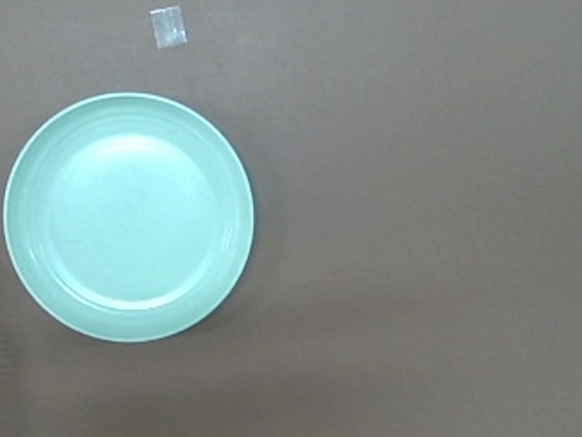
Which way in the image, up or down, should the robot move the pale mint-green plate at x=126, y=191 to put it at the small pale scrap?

up

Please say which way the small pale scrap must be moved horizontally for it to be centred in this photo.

right

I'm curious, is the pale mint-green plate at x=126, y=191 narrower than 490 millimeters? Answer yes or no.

Yes.

